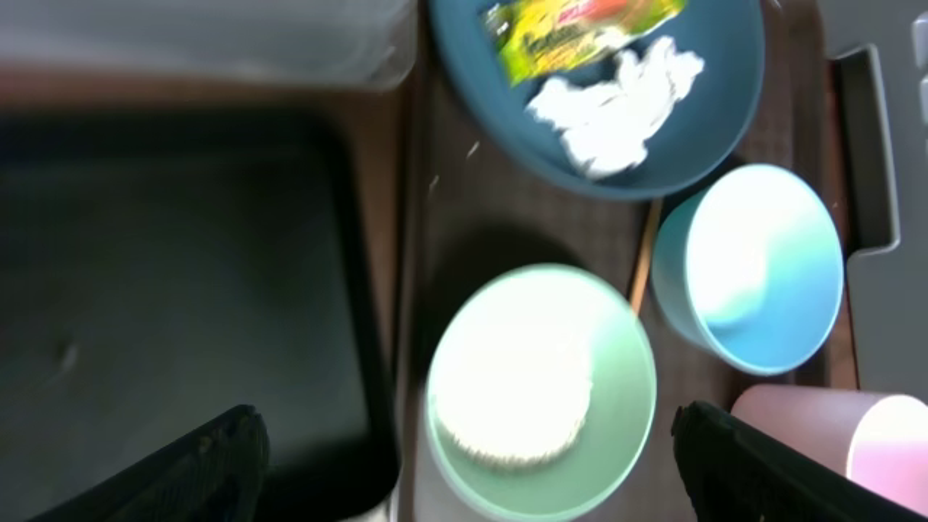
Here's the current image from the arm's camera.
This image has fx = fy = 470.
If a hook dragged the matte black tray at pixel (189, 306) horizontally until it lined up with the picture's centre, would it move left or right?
right

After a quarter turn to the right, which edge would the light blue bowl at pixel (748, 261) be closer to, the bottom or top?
bottom

